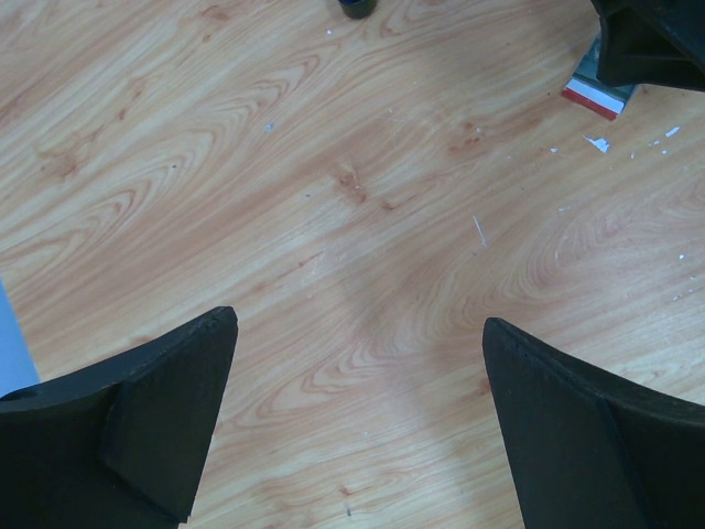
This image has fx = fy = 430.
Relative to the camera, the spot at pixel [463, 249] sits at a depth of 295 mm.
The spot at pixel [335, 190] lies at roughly 316 mm from the camera.
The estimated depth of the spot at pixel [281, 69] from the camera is 328 mm.
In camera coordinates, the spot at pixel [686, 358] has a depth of 263 mm.
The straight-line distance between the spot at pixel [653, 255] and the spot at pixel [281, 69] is 290 mm.
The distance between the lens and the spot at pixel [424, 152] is 302 mm.
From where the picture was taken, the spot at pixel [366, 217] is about 311 mm away.
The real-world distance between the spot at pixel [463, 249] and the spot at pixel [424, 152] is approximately 73 mm.
